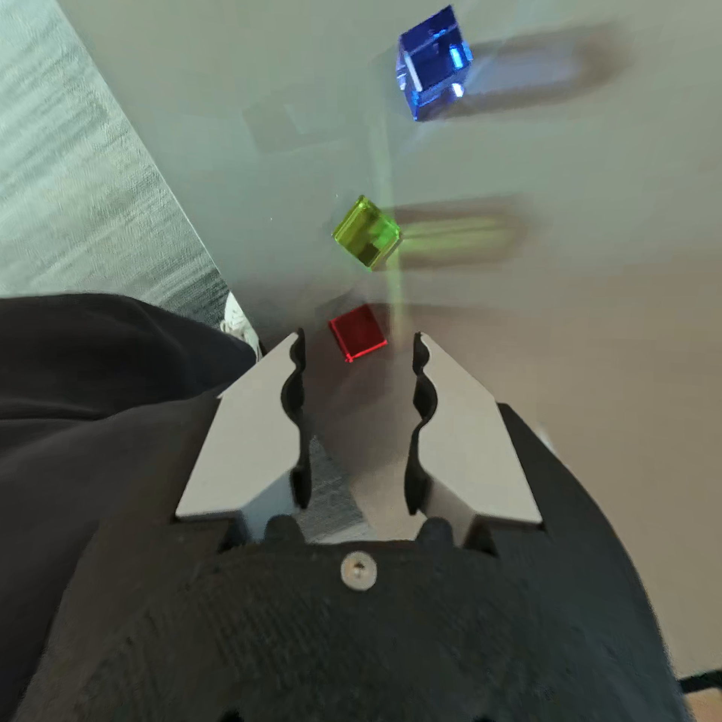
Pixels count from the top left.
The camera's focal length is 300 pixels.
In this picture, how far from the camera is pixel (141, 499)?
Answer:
64 millimeters.
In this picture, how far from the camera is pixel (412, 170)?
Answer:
163 millimeters.
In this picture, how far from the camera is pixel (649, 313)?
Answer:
167 millimeters.
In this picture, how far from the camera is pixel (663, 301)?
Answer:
165 millimeters.
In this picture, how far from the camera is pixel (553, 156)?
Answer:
156 millimeters.
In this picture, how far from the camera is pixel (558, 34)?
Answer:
145 millimeters.
